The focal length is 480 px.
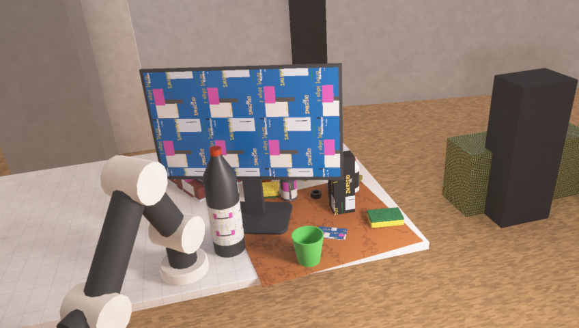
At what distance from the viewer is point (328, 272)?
215.6cm

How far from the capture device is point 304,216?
146.8 centimetres

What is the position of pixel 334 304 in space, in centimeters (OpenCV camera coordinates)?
(18.6, 58.3, 197.7)

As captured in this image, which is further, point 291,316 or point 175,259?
point 291,316

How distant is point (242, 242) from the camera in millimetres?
1320

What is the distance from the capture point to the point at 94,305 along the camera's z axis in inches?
37.71

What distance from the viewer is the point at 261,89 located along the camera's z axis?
4.184 feet

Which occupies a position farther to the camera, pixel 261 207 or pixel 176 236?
pixel 261 207

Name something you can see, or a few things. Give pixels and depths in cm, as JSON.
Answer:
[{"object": "sponge", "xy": [385, 217], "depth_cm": 139.0}, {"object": "bottle", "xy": [223, 206], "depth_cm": 123.5}, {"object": "box", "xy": [343, 187], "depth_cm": 142.5}, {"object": "cup", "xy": [308, 251], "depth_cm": 121.7}]

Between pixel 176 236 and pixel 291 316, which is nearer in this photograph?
pixel 176 236

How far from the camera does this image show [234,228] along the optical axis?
127.7 centimetres

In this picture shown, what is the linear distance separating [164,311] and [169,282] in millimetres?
875

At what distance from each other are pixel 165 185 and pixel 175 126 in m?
0.334

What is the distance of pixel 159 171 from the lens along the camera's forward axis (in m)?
1.043

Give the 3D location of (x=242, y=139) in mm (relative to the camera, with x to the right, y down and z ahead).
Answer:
(-133, -71, 1351)

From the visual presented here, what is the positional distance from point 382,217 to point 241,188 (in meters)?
0.516

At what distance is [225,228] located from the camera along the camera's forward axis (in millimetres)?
1266

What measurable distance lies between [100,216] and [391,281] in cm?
123.2
